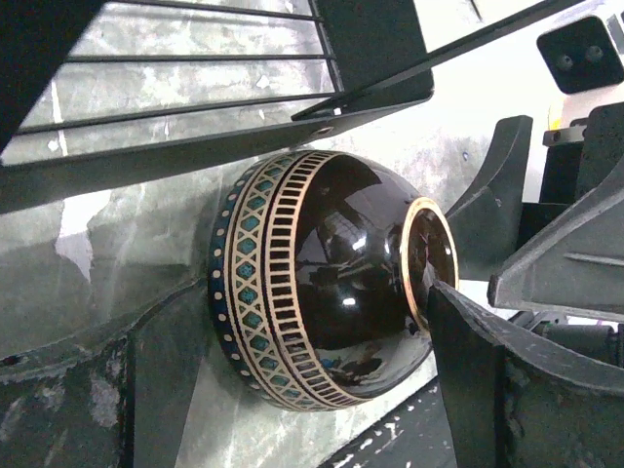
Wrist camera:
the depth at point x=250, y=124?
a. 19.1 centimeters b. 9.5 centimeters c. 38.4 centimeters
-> a. 19.1 centimeters
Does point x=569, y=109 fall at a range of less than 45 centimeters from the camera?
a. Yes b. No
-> a. Yes
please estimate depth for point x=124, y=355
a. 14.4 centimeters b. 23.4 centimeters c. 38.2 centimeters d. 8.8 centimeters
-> d. 8.8 centimeters
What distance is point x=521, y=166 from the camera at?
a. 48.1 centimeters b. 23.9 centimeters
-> b. 23.9 centimeters
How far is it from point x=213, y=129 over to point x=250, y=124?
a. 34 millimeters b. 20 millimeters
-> b. 20 millimeters
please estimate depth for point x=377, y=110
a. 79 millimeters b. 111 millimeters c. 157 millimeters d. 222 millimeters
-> c. 157 millimeters
